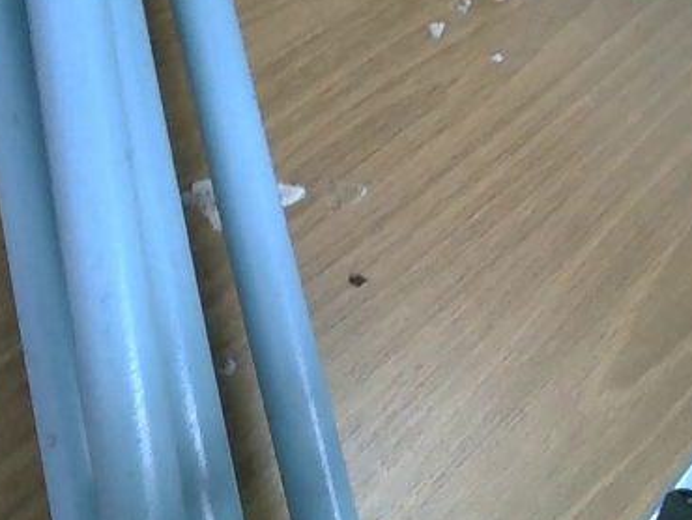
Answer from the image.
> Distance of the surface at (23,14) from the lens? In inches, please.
5.5
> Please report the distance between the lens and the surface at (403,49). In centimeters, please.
20.2
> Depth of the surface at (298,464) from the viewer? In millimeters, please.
127
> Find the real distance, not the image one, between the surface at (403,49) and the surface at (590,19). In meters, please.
0.069
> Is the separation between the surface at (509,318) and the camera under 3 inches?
No.
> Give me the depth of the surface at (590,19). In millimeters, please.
233
